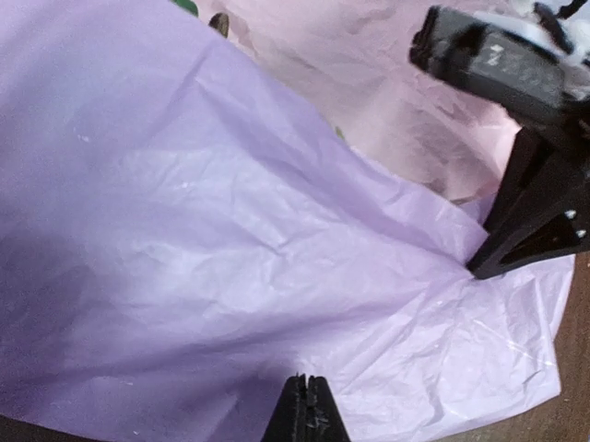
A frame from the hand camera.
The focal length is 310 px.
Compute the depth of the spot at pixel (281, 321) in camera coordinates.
Maybe 12.4 cm.
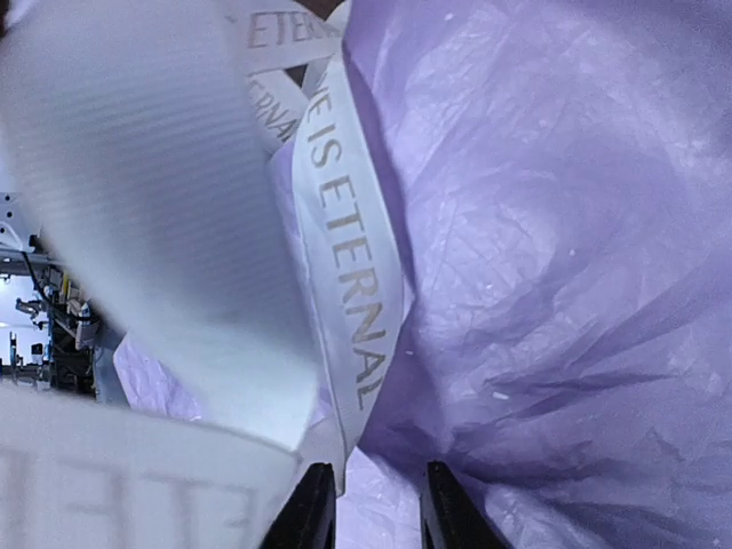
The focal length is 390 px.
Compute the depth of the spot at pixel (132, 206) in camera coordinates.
Maybe 10.0 cm.
